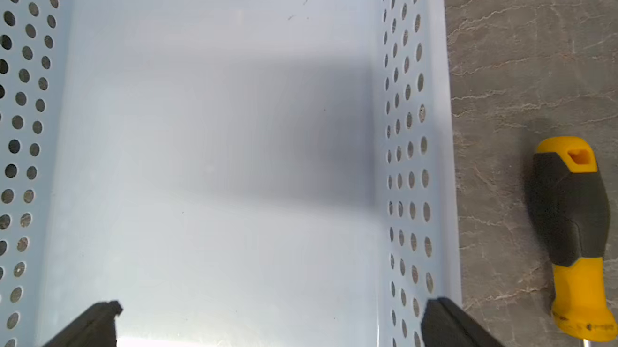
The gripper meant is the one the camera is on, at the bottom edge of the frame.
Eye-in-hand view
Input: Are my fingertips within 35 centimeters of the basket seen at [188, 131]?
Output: yes
